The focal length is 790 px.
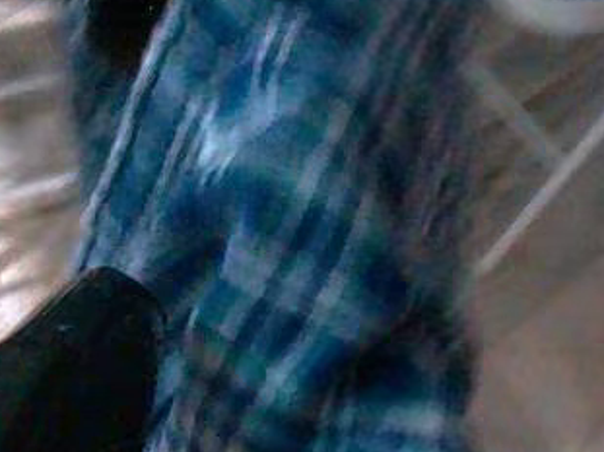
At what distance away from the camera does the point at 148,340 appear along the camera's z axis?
9.6cm

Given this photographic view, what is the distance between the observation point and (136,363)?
9.1 cm

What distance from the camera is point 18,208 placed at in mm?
1079

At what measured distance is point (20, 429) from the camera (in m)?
0.07
